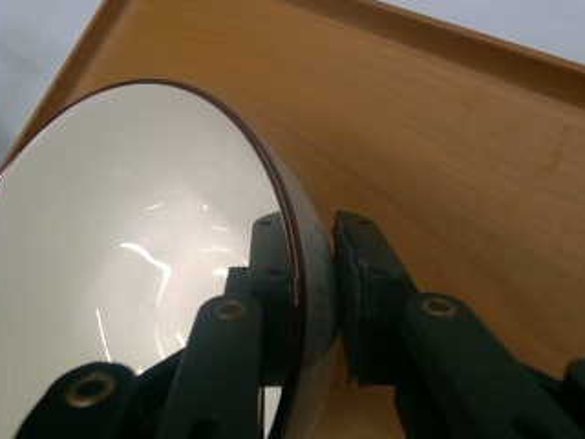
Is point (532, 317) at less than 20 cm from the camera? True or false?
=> True
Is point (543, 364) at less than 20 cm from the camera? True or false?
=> True
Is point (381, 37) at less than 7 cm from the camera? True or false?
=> False
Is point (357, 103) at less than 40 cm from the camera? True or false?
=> True
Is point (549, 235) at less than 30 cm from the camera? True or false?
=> True
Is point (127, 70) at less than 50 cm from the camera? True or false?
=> True
